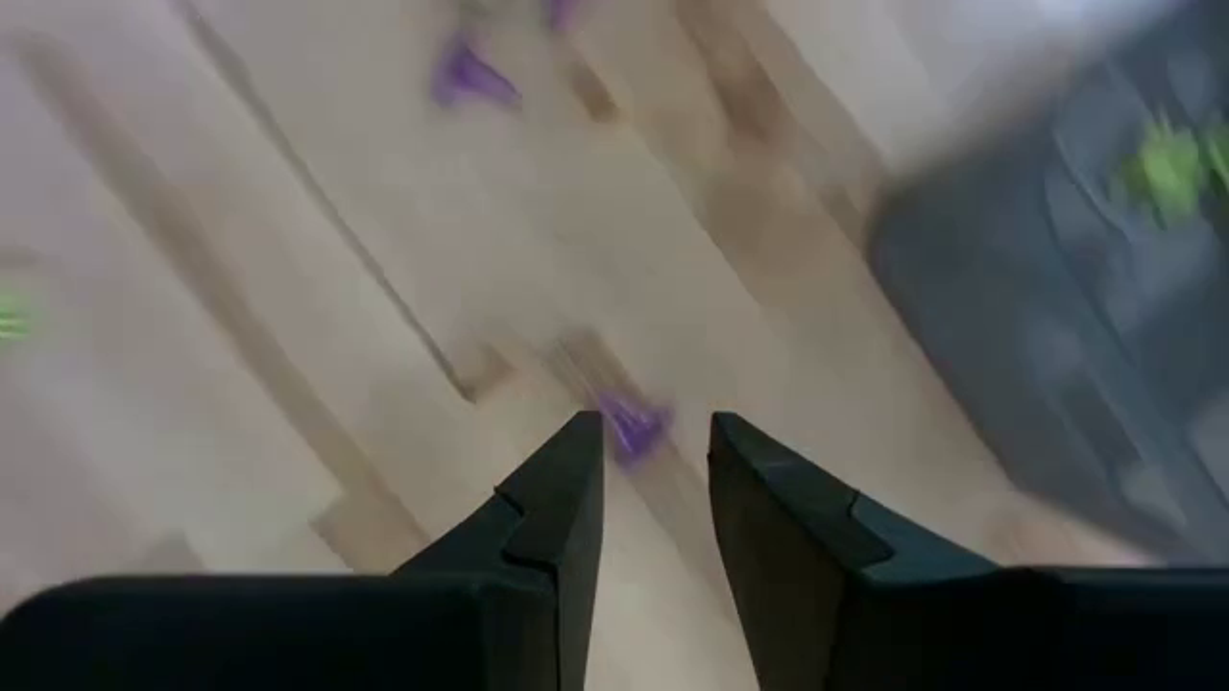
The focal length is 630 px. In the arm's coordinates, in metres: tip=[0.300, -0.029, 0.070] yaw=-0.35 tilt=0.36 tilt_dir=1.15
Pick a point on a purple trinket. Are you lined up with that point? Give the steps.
Purple trinket: pixel (632, 427)
Spot straight below the gripper: (640, 404)
Offset right in the picture: about -0.002 m
Offset up in the picture: about -0.007 m
Picture right, in the arm's axes = (cos(yaw), sin(yaw)) = (cos(-0.35), sin(-0.35)) = (0.939, -0.343)
Picture up, in the arm's axes = (-sin(yaw), cos(yaw)) = (0.343, 0.939)
Move = offset right * picture right + offset up * picture up = -0.002 * (0.939, -0.343) + (-0.007) * (0.343, 0.939) = (-0.004, -0.006) m
Goal = tip + move = (0.300, -0.029) + (-0.004, -0.006) = (0.296, -0.035) m
Distance to move = sqrt((-0.004)^2 + (-0.006)^2) = 0.007 m
Lined up (within 0.02 m)? 0.007 < 0.02, so yes
